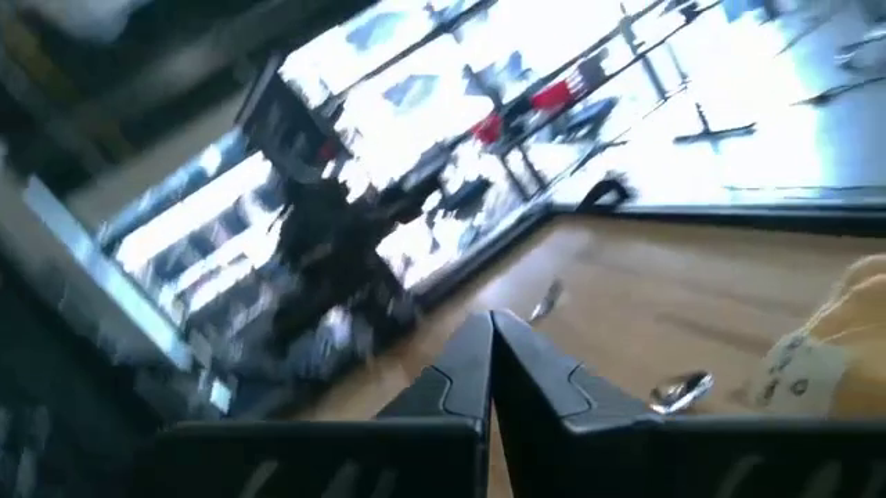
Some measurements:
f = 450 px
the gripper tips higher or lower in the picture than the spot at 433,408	higher
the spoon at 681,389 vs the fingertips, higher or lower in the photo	lower
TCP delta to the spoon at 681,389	0.155 m right / 0.153 m down / 0.172 m forward
